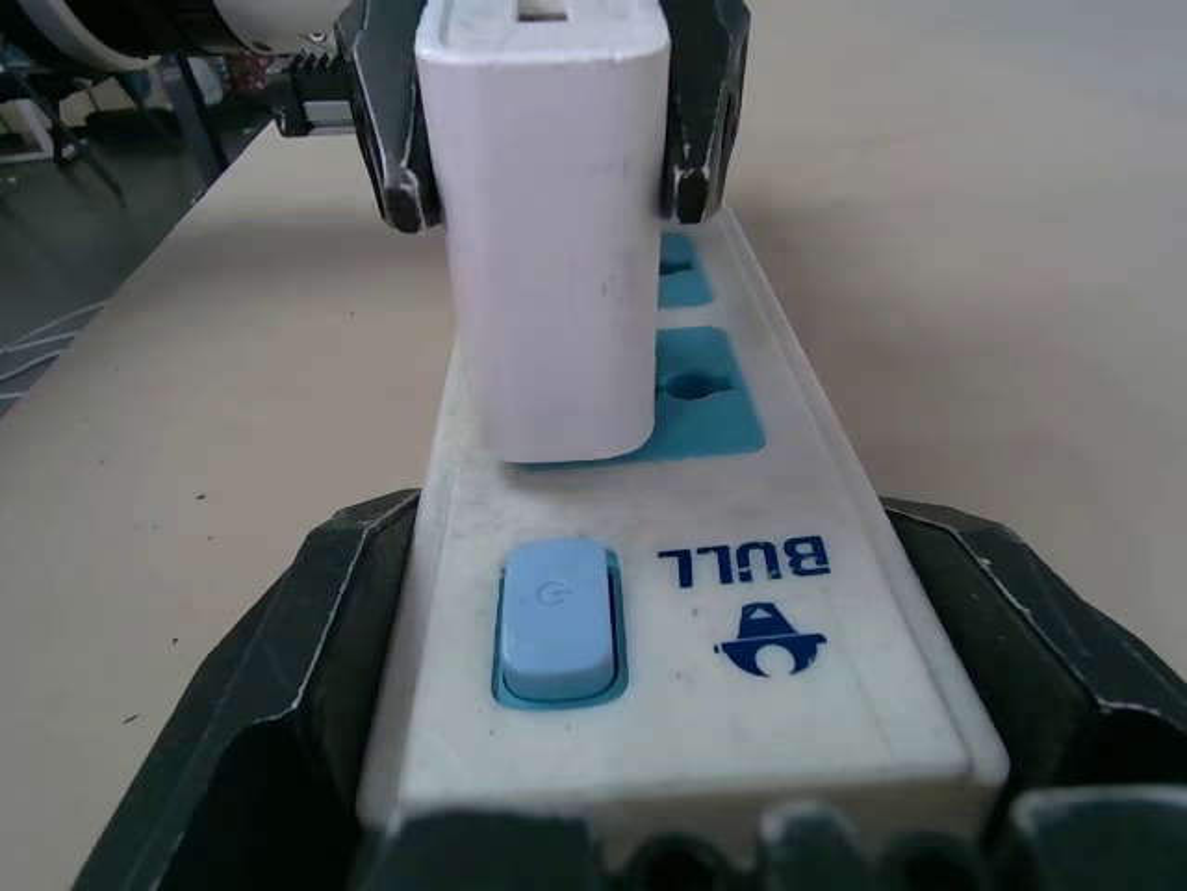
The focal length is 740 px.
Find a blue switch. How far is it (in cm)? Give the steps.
Pixel: (555, 620)
Opposite edges: (557, 539), (557, 706)
Apparent size = 706 - 539 = 167 px
True size ≈ 1.7 cm
Depth = focal length * true size / apparent size = 740 * 1.7 / 167 = 7.5 cm
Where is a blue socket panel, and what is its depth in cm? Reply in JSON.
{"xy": [701, 394], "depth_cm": 10.7}
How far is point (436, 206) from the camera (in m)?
0.076
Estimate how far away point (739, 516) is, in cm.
8.3
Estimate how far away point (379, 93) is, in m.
0.078
